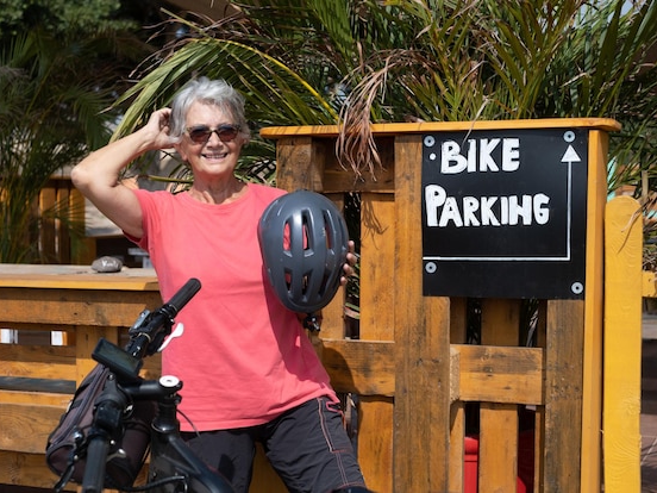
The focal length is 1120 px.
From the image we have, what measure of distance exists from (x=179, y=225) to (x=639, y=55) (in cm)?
203

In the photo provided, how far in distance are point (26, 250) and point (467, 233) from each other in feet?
24.7

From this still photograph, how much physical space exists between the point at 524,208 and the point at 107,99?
748cm

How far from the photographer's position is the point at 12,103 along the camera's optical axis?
9.86 meters

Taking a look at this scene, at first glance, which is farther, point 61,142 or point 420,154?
point 61,142

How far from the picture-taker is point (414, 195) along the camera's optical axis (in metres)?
3.76

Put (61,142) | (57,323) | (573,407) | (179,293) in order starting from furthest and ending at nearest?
(61,142) → (57,323) → (573,407) → (179,293)

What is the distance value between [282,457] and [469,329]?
56.3 inches

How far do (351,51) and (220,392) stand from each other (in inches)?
61.7

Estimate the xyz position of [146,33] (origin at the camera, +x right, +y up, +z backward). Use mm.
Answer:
(-2145, 2510, -13282)

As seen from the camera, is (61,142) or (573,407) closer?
(573,407)

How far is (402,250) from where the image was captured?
12.4 feet

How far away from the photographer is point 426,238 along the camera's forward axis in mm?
3742

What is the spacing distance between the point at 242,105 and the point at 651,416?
4949 mm

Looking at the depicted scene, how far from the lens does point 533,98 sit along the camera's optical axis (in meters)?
3.92

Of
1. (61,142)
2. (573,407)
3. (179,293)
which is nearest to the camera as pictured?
(179,293)

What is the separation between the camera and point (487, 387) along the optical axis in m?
3.78

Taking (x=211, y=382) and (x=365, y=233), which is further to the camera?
(x=365, y=233)

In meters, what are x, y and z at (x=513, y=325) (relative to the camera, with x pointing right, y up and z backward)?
(0.63, -0.27, -3.82)

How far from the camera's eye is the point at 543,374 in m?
3.71

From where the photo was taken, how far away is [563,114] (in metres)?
4.33

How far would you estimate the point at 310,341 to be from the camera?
11.6 ft

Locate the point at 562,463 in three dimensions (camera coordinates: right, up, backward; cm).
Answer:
(76, -71, -365)
